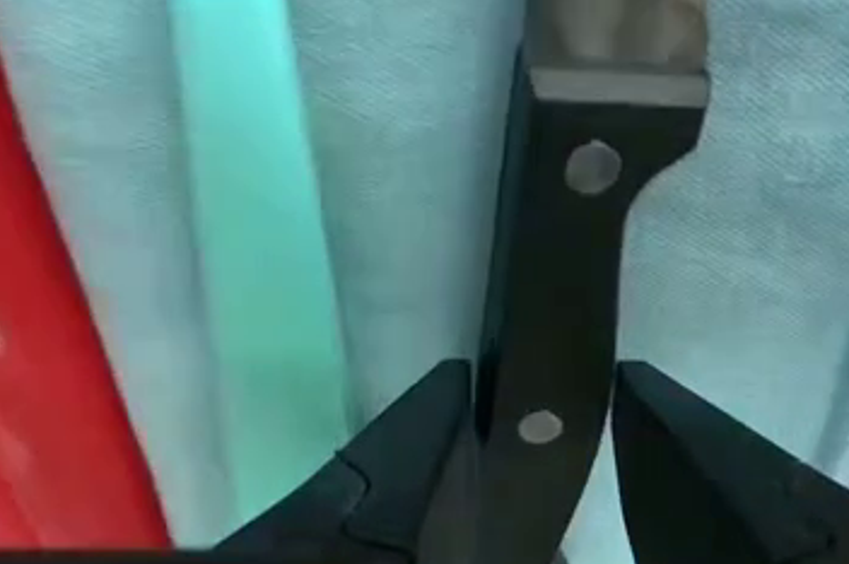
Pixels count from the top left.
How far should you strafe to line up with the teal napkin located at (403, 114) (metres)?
0.019 metres left, approximately.

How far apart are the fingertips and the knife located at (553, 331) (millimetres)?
About 19 millimetres from the knife located at (553, 331).

